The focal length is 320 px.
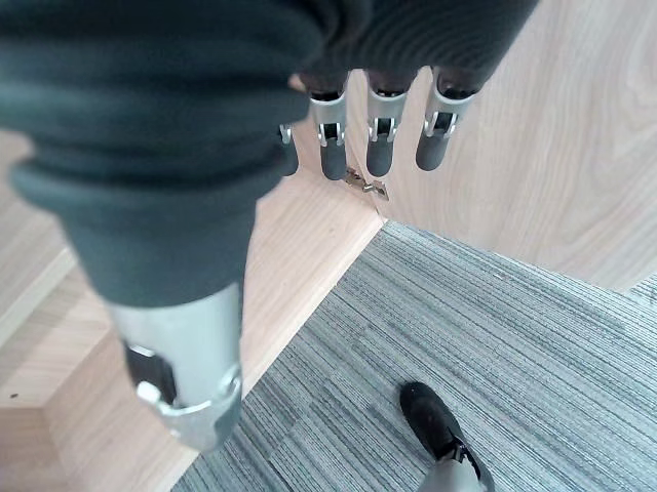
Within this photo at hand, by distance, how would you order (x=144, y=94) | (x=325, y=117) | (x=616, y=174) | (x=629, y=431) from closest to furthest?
(x=144, y=94) → (x=325, y=117) → (x=616, y=174) → (x=629, y=431)

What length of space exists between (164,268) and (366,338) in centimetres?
57.0

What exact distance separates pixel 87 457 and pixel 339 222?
1.927ft

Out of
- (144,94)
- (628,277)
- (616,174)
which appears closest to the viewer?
(144,94)

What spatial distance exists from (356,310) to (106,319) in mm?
472

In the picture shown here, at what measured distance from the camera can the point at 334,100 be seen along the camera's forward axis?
0.138 meters

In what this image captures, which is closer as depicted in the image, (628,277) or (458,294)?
(628,277)

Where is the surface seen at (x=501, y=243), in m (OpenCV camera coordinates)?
(0.292, -0.028, 0.504)

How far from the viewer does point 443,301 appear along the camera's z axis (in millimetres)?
596

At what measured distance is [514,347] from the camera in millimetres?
542

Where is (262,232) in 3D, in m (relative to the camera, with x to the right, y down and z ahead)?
(-0.104, -0.061, 0.666)

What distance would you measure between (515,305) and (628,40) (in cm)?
47.2

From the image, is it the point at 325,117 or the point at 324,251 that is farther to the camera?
the point at 324,251

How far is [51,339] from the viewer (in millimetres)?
543

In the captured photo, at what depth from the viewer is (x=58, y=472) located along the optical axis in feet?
1.650

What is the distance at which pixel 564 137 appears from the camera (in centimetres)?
27.0

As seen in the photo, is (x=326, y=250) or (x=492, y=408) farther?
(x=326, y=250)

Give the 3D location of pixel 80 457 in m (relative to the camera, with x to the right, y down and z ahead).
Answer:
(-0.374, 0.316, 0.521)

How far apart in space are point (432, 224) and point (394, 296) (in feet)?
0.490

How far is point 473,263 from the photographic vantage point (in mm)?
617

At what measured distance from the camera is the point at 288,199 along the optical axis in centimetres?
69.2

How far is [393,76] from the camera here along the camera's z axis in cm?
11.6

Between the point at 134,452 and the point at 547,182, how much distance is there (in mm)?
672
